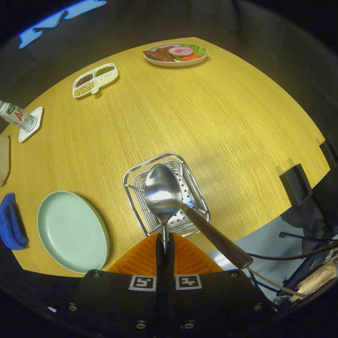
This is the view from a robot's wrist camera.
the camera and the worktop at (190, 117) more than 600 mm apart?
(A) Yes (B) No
(B) No
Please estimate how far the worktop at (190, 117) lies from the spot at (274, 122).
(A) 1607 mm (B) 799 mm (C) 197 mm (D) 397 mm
(C) 197 mm
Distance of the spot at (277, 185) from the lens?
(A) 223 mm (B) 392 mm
(A) 223 mm
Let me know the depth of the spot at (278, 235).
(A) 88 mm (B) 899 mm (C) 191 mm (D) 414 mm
(B) 899 mm
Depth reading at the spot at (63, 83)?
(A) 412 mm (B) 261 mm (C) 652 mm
(A) 412 mm
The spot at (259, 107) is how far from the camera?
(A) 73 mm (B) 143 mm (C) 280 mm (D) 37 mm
(C) 280 mm
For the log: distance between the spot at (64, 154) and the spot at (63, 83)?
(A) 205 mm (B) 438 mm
(B) 438 mm
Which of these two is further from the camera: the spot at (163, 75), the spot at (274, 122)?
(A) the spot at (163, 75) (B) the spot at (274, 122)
(A) the spot at (163, 75)
